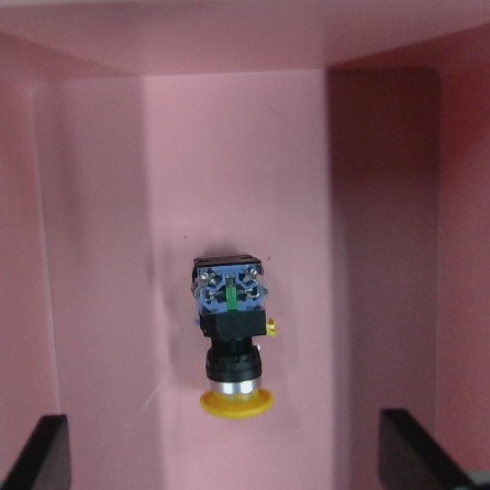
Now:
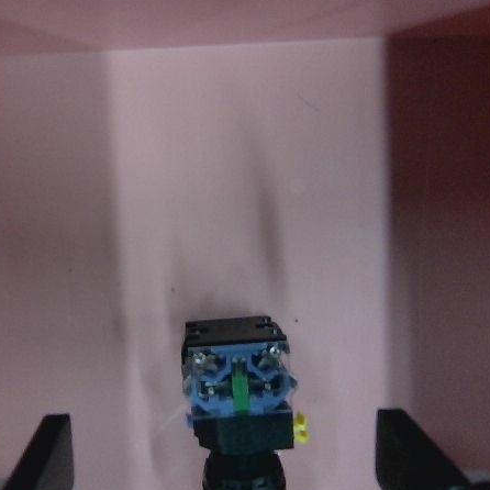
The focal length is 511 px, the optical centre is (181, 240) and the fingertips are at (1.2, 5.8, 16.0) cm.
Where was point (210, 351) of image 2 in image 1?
[211, 270]
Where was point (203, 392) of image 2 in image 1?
[207, 298]
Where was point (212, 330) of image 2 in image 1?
[212, 259]
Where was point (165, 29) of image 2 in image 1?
[183, 64]
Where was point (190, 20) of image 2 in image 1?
[199, 59]
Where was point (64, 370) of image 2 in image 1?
[110, 294]
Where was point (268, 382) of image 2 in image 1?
[249, 292]
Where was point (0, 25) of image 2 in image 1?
[72, 60]
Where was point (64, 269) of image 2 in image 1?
[111, 223]
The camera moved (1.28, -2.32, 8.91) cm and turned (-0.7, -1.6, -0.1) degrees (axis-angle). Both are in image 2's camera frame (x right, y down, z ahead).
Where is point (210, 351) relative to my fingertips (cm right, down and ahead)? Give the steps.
Match in image 1: (211, 270)
Lens distortion: small
With the camera's turn undone = (211, 270) rotated by (0.7, 1.6, 0.1) degrees = (225, 264)
Shift in y = 264 − 351 = -87 px
Pixels from centre = 264 − 240 = 24 px
Depth = (focal length × move down − pixels from centre × move ahead) ÷ shift = (511 × (-2.32) − 24 × 8.91) ÷ (-87) = (-1185.52 − 213.84) ÷ (-87) = -1399.36 ÷ (-87) = 16.1 cm
Right of the camera = (x − centre x) × depth ÷ focal length = (210 − 181) × 16.1 ÷ 511 = 0.9 cm
Down from the camera = (y − centre y) × depth ÷ focal length = (351 − 240) × 16.1 ÷ 511 = 3.5 cm
Offset = (right, down, depth) − fingertips = (0.9, 3.5, 16.1) − (1.2, 5.8, 16.0) = (-0.3, -2.3, 0.1) cm
Between the fingers? no
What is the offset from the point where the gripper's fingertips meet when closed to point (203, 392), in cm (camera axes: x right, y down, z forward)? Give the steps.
Match in image 1: (207, 298)
Lens distortion: small
With the camera's turn undone = (207, 298) rotated by (0.7, 1.6, 0.1) degrees = (221, 292)
Shift in y = 292 − 392 = -100 px
Pixels from centre = 292 − 240 = 52 px
Depth = (focal length × move down − pixels from centre × move ahead) ÷ shift = (511 × (-2.32) − 52 × 8.91) ÷ (-100) = (-1185.52 − 463.32) ÷ (-100) = -1648.84 ÷ (-100) = 16.5 cm
Right of the camera = (x − centre x) × depth ÷ focal length = (203 − 181) × 16.5 ÷ 511 = 0.7 cm
Down from the camera = (y − centre y) × depth ÷ focal length = (392 − 240) × 16.5 ÷ 511 = 4.9 cm
Offset = (right, down, depth) − fingertips = (0.7, 4.9, 16.5) − (1.2, 5.8, 16.0) = (-0.5, -0.9, 0.5) cm
Between the fingers? maybe
